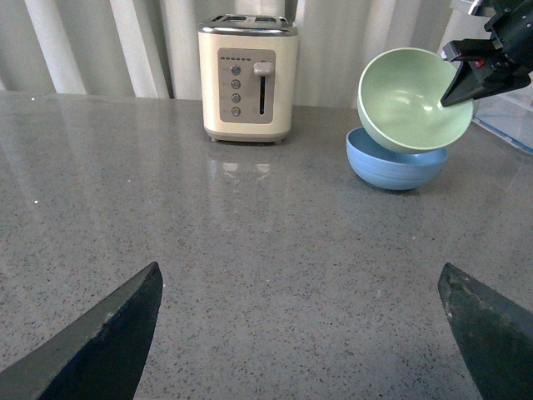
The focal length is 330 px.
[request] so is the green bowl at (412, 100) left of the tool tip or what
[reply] No
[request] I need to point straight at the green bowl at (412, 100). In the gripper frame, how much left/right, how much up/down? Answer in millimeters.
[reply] Move the gripper 198 millimeters right and 36 millimeters down.
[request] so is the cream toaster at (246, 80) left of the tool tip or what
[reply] Yes
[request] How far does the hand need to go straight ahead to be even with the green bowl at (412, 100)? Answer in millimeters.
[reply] 398 millimeters ahead.
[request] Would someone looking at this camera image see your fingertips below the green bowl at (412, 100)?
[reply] Yes.
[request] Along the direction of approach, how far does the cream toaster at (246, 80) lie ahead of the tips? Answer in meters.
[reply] About 0.445 meters along the axis.
